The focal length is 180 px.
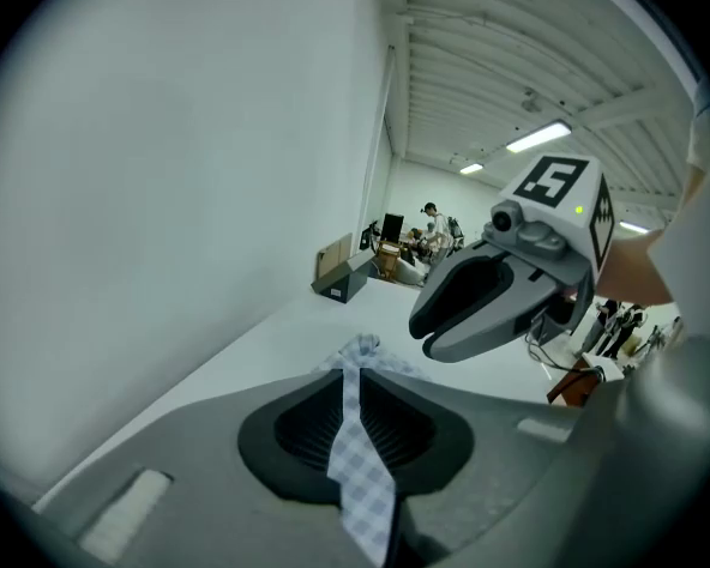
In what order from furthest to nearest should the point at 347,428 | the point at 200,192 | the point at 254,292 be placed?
the point at 254,292 > the point at 200,192 > the point at 347,428

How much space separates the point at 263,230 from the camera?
1.459 ft

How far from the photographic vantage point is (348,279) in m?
0.404

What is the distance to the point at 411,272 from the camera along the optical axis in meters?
2.665

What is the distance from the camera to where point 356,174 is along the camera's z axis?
114.0 cm

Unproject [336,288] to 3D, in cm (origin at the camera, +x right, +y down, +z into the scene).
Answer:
(-4.4, 1.0, 42.4)

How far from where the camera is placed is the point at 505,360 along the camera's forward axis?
0.317 m

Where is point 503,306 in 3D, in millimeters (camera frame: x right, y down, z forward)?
(96, 15, 99)

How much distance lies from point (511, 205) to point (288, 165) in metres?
0.547

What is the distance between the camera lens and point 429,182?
4.225 meters

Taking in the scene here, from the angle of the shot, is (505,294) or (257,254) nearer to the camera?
(505,294)

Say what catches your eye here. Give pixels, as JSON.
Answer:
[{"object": "checked cloth", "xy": [360, 458]}]

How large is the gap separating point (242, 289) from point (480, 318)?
1.605 feet

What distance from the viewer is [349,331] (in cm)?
34.8

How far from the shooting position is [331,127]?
606 mm

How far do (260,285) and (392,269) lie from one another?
7.084 ft

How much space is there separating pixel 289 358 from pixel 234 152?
40.6cm

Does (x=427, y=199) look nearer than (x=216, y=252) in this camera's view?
No
